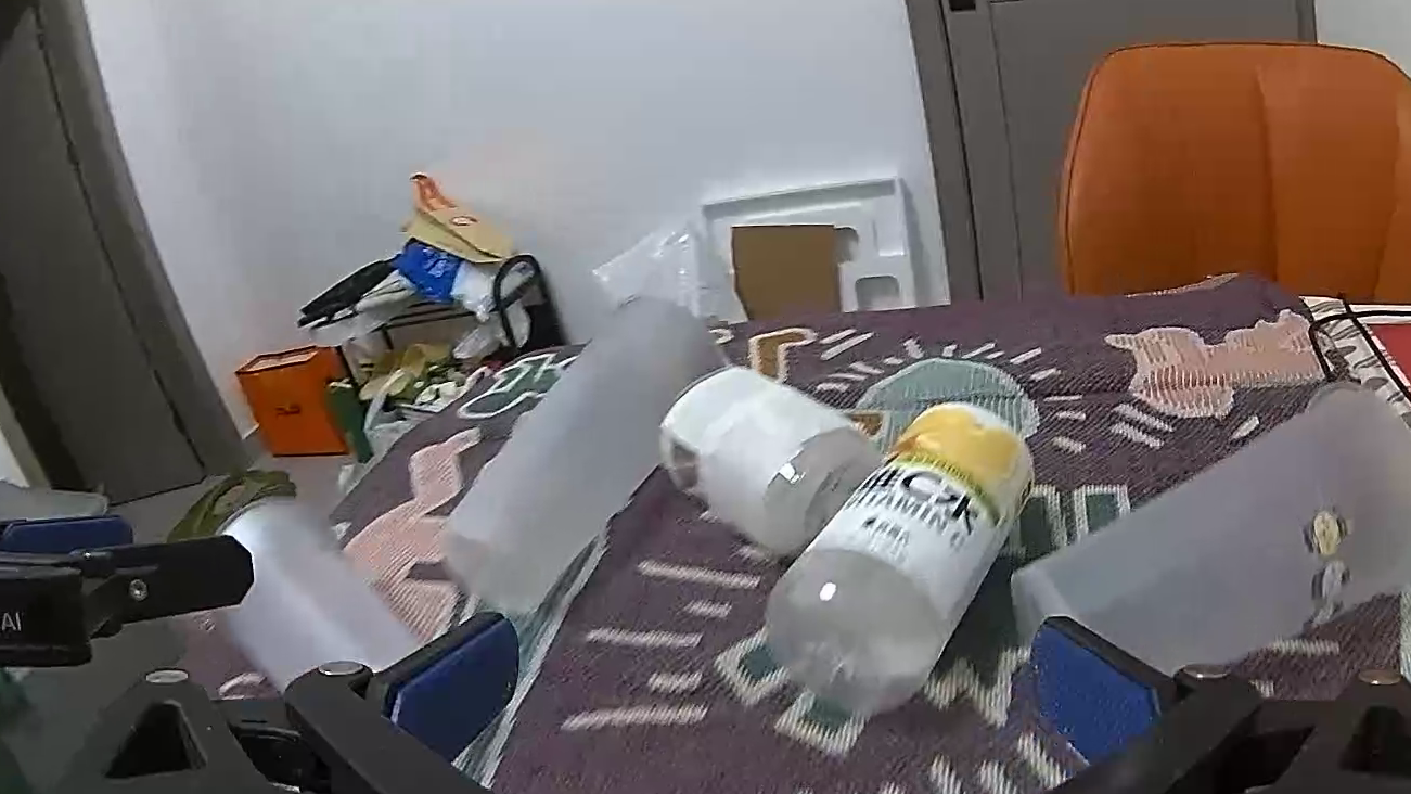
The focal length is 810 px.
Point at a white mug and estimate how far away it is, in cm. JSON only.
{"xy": [757, 460], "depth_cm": 34.2}
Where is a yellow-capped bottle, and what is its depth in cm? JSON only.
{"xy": [897, 568], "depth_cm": 26.1}
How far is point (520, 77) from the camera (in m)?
1.737
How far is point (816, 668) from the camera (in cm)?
27.4
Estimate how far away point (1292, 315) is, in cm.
44.0
